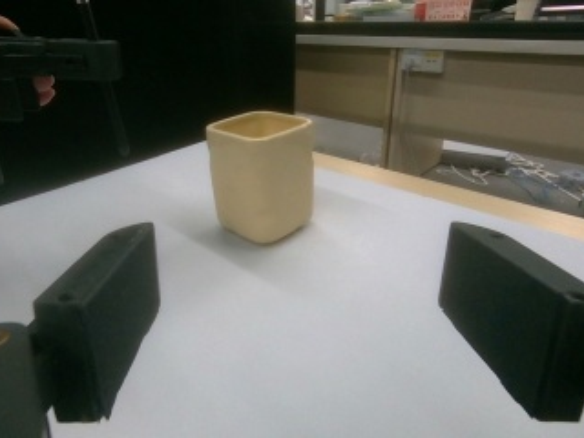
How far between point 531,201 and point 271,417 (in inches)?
80.23

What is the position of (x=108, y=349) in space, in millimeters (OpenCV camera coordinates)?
(-34, 24, 71)

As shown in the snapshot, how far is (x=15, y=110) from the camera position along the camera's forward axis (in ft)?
0.838

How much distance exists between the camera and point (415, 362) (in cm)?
26.8

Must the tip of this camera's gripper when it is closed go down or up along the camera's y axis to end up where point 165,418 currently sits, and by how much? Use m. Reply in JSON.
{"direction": "down", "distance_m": 0.113}

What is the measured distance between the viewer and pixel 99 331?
0.222 ft

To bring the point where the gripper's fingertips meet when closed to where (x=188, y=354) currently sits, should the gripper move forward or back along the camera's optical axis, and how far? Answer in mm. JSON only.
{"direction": "forward", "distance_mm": 161}

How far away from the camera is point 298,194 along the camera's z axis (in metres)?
0.387

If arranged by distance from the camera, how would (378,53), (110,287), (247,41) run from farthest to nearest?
(378,53), (247,41), (110,287)

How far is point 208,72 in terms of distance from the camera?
1.106 metres

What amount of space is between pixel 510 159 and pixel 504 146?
764mm

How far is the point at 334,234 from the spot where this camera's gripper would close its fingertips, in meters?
0.303

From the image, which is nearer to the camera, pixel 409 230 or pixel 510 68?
pixel 409 230

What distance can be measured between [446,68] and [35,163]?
4.810 feet

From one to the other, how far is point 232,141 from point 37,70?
15.7cm

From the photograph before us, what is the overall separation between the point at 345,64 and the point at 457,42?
0.519 metres

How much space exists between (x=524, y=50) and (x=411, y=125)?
0.551m

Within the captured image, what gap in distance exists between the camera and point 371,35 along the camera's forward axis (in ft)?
5.292

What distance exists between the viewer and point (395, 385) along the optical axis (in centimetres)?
25.1

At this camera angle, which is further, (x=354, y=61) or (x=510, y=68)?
(x=354, y=61)

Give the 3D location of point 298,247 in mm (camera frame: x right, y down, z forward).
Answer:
(5, 28, 393)

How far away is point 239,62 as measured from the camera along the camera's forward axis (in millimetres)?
1199

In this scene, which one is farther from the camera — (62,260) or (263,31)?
(263,31)

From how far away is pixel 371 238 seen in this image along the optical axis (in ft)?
1.325

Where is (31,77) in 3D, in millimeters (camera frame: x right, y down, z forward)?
(-168, -92, 243)

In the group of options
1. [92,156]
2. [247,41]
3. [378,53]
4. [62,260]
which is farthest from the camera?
[378,53]

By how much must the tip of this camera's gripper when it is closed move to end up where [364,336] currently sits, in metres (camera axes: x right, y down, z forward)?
(0.050, 0.078, 0.175)
